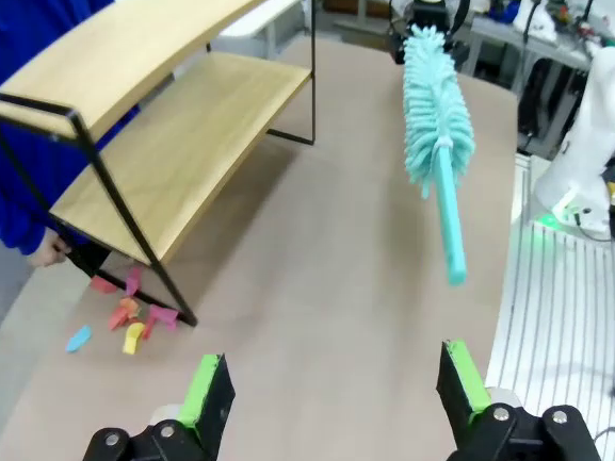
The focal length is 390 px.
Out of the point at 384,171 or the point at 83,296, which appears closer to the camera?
the point at 83,296

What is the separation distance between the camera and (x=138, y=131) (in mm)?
514

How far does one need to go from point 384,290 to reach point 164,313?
0.317m

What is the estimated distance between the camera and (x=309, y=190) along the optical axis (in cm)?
65.9

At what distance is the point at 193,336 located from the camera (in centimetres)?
50.3

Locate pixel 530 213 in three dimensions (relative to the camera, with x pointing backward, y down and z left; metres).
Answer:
(-0.806, -0.043, -0.523)

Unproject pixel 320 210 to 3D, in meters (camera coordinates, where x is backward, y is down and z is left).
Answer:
(-0.632, -0.033, -0.021)

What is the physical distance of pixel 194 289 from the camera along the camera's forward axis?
1.799ft

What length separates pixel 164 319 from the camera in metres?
0.511

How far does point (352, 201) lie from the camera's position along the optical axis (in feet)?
2.111

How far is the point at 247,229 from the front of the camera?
61.1 centimetres

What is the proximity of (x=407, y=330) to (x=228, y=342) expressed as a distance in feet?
0.805

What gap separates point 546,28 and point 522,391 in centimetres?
175.9

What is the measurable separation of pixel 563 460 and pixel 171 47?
37.0 cm

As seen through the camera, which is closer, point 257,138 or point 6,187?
point 257,138

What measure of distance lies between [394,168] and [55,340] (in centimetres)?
64.5

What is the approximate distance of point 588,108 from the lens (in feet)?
2.050

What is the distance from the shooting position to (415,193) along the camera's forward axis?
0.656 metres

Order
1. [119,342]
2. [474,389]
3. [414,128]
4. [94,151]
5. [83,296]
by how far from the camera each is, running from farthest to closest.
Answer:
1. [83,296]
2. [119,342]
3. [414,128]
4. [94,151]
5. [474,389]

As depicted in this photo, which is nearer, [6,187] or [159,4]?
[159,4]

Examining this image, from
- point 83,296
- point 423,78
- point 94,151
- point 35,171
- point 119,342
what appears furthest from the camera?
point 35,171

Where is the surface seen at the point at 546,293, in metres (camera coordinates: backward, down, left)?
(-0.690, 0.127, -0.495)

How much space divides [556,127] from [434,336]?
1855 millimetres
